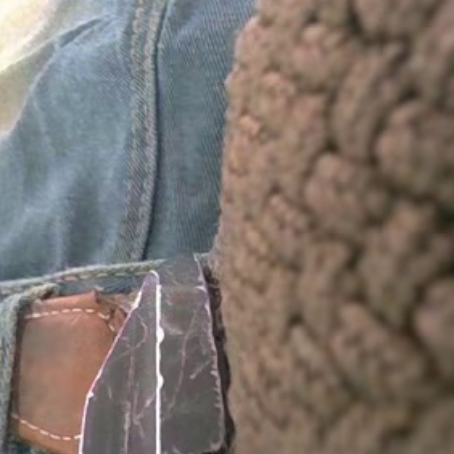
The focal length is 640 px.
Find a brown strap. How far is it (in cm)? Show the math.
Pixel: (66, 337)
Edge pixels: (31, 443), (81, 295)
Span in the image = √((81 − 31)² + (443 − 295)²) = 156 px
Actual span ≈ 2.9 cm
Depth = focal length × actual span / span in the image = 640 × 2.9 / 156 = 11.9 cm
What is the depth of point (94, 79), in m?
0.17
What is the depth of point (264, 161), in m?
0.07
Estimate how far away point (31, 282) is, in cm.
14.7
